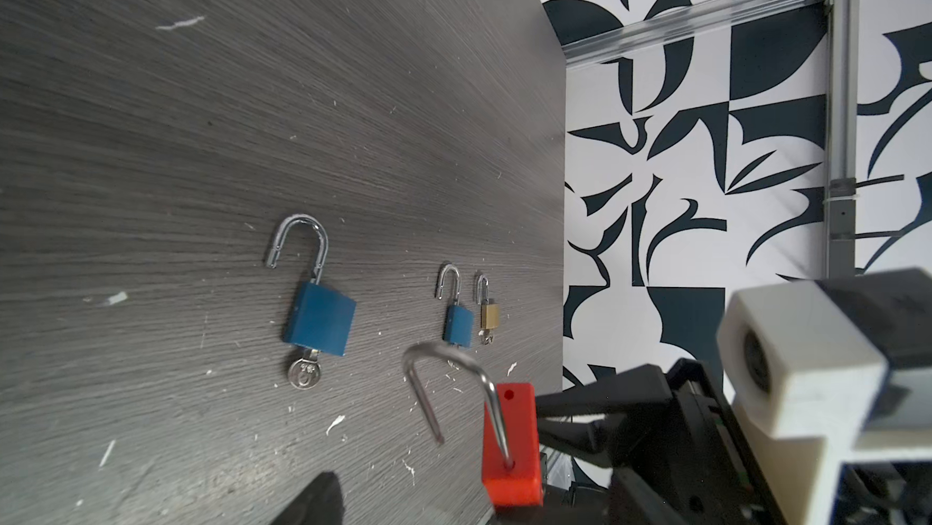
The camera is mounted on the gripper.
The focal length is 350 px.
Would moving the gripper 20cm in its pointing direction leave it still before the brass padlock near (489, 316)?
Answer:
Yes
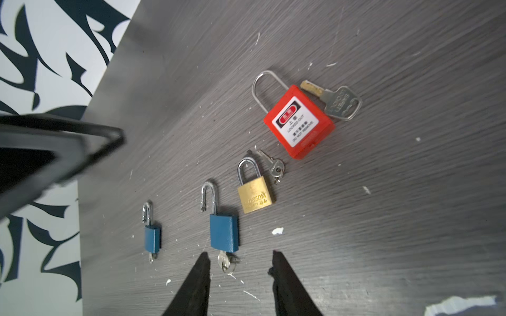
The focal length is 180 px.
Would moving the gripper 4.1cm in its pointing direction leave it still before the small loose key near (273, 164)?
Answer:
Yes
